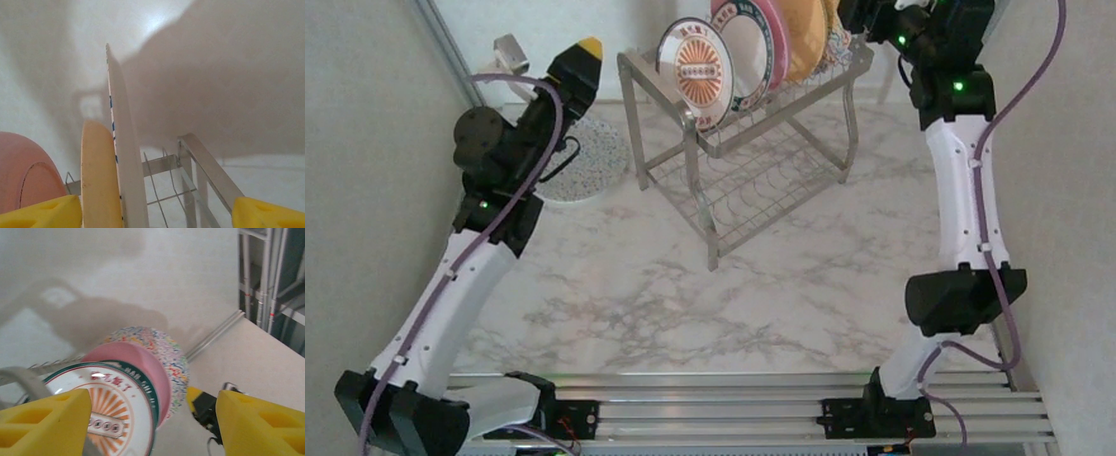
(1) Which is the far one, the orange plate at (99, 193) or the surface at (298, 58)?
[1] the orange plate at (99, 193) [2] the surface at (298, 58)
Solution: [2]
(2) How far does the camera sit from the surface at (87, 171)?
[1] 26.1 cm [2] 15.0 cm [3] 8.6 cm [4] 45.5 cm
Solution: [2]
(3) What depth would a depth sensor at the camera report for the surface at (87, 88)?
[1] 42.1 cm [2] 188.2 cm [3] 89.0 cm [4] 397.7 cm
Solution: [1]
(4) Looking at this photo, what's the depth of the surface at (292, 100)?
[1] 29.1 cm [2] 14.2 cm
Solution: [1]
